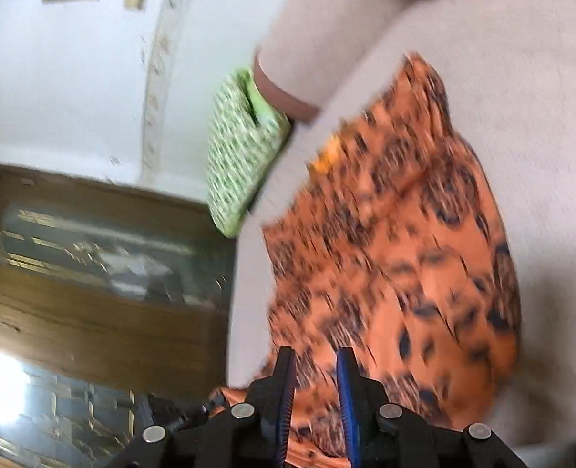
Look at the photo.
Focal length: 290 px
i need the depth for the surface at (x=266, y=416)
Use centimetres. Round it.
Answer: 7
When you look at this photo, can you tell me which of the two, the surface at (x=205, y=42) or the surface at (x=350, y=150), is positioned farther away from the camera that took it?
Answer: surface at (x=205, y=42)
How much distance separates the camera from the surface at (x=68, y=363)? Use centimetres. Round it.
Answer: 94
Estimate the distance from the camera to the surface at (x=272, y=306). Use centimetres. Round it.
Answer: 53
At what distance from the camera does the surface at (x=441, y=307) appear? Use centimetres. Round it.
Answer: 19
